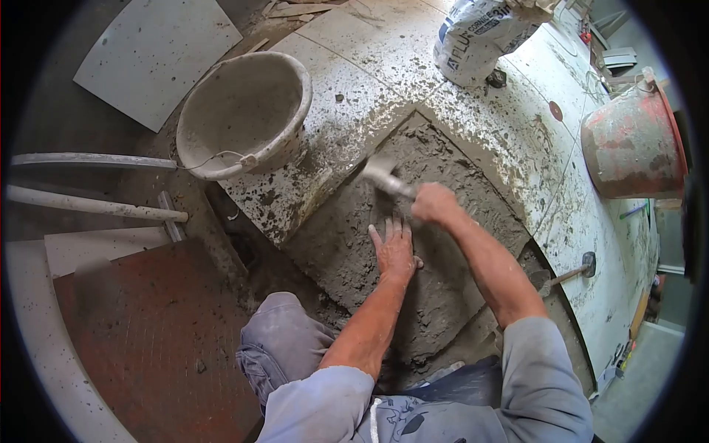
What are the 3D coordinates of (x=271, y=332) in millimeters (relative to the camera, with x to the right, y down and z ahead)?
(-102, 130, 244)

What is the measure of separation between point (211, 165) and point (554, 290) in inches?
44.53

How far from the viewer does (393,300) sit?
37.1 centimetres

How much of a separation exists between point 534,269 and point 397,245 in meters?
0.529

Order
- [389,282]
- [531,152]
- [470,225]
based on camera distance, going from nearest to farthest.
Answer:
[470,225] → [389,282] → [531,152]

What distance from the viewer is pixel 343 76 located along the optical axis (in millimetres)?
527

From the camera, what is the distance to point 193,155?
1.164ft

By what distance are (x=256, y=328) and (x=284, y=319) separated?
0.152 feet

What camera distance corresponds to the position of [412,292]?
535mm

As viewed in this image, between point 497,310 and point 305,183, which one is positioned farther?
point 305,183

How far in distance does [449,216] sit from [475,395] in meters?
0.363

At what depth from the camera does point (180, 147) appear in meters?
0.328

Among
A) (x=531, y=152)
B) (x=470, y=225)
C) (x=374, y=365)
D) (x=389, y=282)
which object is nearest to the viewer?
(x=374, y=365)

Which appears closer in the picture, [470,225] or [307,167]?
[470,225]

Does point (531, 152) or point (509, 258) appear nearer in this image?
point (509, 258)

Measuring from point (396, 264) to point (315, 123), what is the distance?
15.35 inches

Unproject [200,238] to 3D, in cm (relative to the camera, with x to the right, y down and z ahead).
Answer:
(-46.7, 3.5, 57.4)

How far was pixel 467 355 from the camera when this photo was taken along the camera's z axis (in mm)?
573

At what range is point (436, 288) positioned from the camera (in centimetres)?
53.4

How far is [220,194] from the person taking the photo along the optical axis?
0.582m

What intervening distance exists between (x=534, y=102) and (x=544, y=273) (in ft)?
1.953

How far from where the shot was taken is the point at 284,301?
0.279 m

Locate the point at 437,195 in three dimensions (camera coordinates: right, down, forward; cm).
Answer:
(15.5, -5.8, 40.3)
